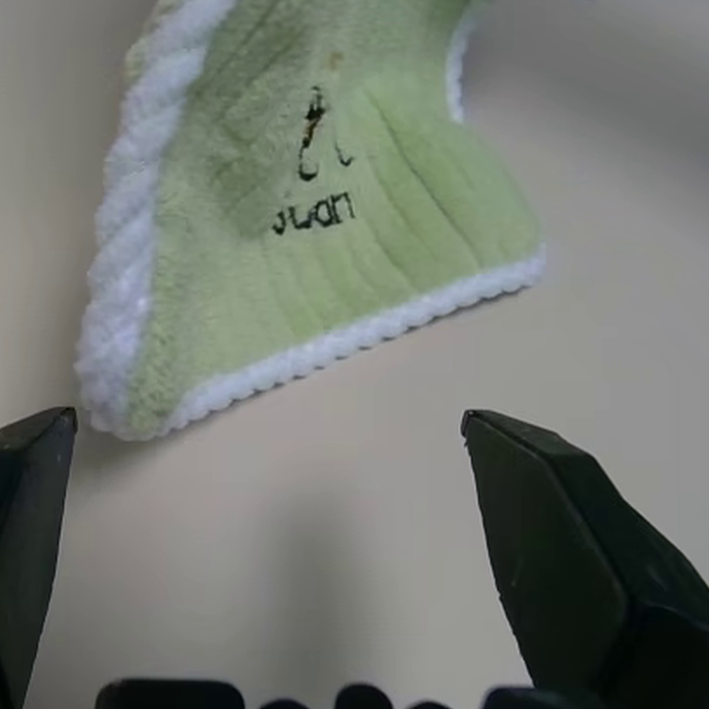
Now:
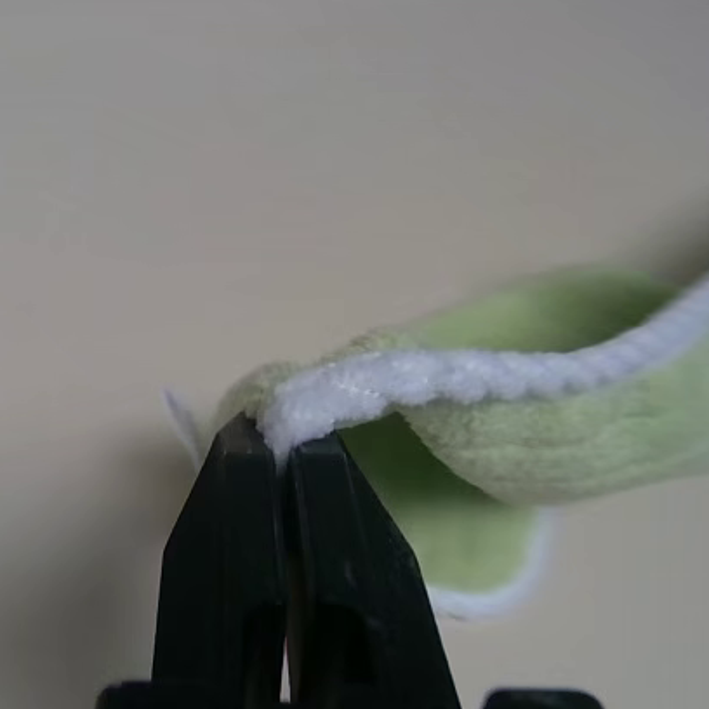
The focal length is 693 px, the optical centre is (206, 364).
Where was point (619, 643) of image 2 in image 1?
[313, 525]
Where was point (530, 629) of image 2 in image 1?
[202, 554]
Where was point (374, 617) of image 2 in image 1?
on the gripper
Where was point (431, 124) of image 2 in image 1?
out of view
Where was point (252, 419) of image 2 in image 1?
on the gripper
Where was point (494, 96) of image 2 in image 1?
out of view
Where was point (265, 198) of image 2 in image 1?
out of view
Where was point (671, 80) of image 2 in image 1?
out of view
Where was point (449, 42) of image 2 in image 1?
out of view
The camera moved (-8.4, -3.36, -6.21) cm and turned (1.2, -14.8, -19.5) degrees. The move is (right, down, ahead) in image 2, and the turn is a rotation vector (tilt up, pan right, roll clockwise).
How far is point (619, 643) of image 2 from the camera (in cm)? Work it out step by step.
In image 1: (313, 525)
Lens distortion: small
Corrected for the turn = (313, 525) rotated by (-1.2, 14.8, 19.5) degrees = (436, 611)
Parallax in x = 436 - 619 = -183 px
Pixels from centre = 436 - 206 = 230 px
Depth = (focal length · move right - pixels from centre · move ahead) / parallax = (693 · (-8.4) - 230 · (-6.21)) / (-183) = (-5821.2 - (-1428.3)) / (-183) = -4392.9 / (-183) = 24.0 cm
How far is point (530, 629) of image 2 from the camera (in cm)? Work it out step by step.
In image 1: (202, 554)
Lens distortion: small
Corrected for the turn = (202, 554) rotated by (-1.2, 14.8, 19.5) degrees = (313, 592)
Parallax in x = 313 - 530 = -217 px
Pixels from centre = 313 - 206 = 107 px
Depth = (focal length · move right - pixels from centre · move ahead) / parallax = (693 · (-8.4) - 107 · (-6.21)) / (-217) = (-5821.2 - (-664.47)) / (-217) = -5156.73 / (-217) = 23.8 cm
